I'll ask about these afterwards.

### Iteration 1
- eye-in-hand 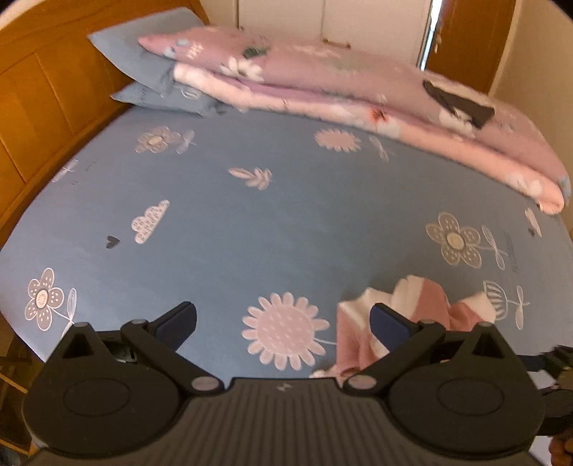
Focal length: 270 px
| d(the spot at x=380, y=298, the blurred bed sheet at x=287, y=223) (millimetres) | 267 |

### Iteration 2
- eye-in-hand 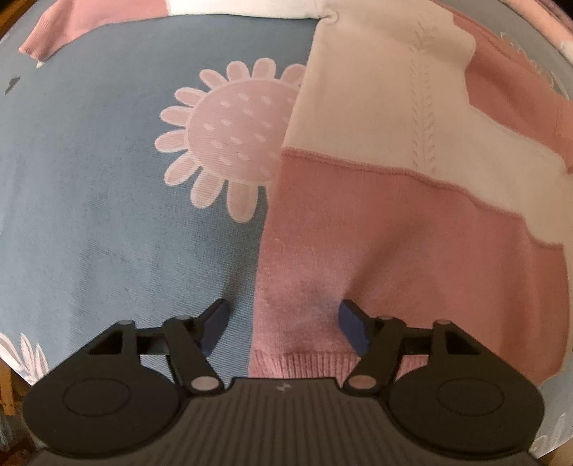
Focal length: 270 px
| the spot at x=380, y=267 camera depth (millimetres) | 156 |
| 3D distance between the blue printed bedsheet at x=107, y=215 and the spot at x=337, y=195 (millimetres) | 162 |

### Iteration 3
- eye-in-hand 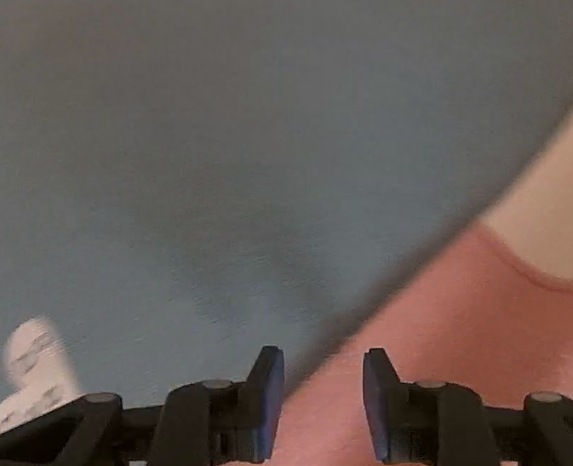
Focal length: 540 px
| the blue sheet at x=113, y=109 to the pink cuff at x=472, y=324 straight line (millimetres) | 161 |
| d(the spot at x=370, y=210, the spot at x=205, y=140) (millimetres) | 68 |
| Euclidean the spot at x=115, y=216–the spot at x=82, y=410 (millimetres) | 112 |

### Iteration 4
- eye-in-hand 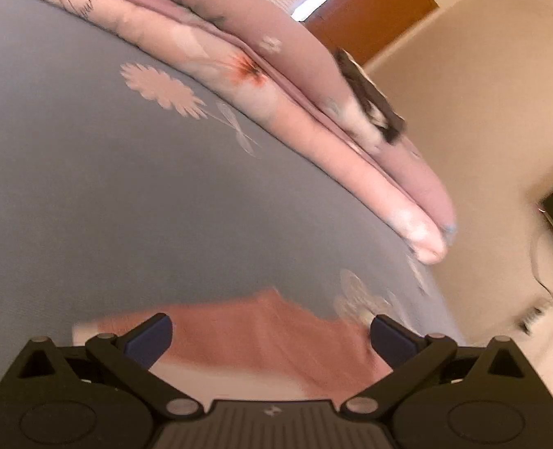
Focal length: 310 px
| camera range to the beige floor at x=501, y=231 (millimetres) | 1361 |
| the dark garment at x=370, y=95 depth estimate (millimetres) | 614 |
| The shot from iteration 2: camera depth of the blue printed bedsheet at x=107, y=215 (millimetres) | 164 |
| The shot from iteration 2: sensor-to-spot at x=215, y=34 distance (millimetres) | 197 |
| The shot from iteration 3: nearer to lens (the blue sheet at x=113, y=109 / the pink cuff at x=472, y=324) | pink cuff |
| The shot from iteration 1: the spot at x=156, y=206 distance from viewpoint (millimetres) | 620 |
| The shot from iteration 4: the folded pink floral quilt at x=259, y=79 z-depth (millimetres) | 534 |
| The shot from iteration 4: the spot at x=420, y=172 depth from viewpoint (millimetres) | 814 |
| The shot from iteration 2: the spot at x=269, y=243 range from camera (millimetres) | 153 |
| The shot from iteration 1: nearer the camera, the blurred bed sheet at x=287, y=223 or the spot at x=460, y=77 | blurred bed sheet at x=287, y=223 |
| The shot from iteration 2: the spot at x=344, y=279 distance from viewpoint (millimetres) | 153 |
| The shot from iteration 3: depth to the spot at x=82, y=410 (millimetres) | 92 |
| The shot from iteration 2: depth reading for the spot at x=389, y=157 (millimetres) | 166 |
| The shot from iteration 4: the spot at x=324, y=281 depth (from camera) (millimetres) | 408 |
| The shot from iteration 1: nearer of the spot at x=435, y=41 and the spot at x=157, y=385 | spot at x=157, y=385 |
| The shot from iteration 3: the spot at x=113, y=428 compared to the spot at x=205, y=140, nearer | spot at x=113, y=428 |
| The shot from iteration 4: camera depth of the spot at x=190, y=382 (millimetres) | 173 |
